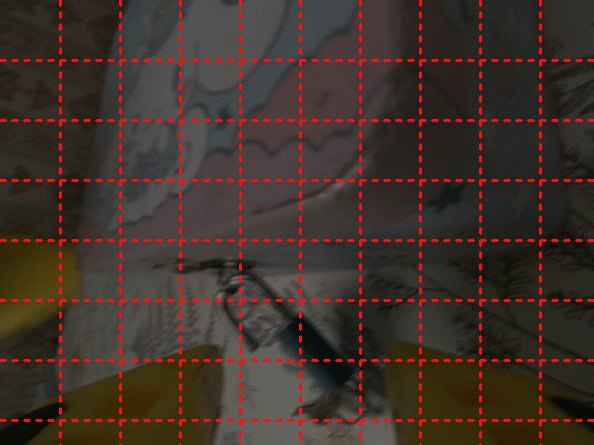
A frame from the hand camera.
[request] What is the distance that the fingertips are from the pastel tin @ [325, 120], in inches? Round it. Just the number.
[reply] 3
